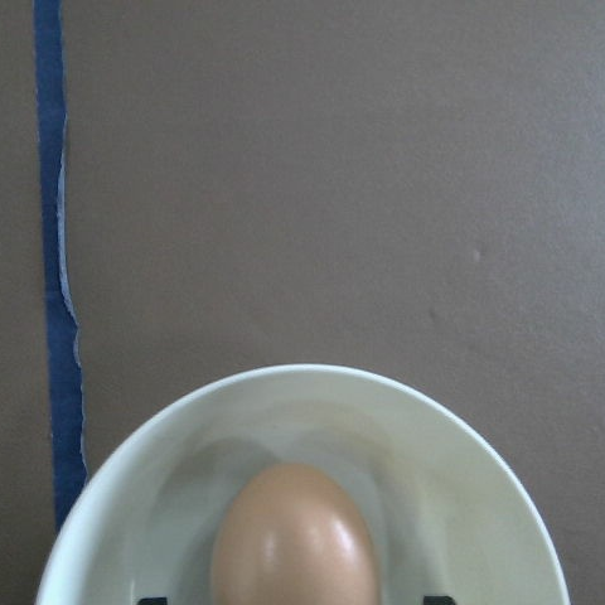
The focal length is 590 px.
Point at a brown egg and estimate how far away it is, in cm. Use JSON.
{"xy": [294, 535], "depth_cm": 15.1}
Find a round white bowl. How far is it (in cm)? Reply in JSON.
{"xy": [227, 402], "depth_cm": 16.1}
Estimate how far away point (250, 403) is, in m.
0.166
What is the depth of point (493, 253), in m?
0.206
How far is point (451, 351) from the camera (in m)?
0.198
